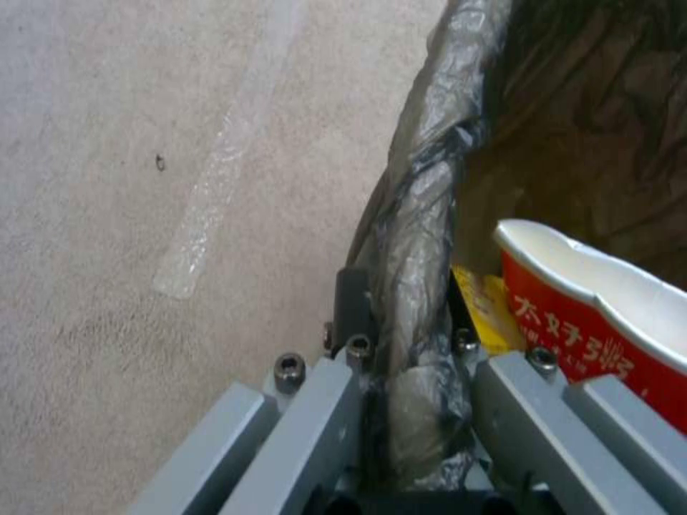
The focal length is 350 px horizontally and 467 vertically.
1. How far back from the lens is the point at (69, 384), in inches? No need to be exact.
Looks like 13 in.
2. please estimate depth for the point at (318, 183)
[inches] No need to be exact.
16 in.
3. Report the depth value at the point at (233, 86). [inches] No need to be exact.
The camera is 18 in from the point at (233, 86).
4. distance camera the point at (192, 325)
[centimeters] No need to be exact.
Its depth is about 36 cm.
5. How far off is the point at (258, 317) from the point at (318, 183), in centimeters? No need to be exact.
approx 13 cm
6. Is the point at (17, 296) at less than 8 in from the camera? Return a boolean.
False
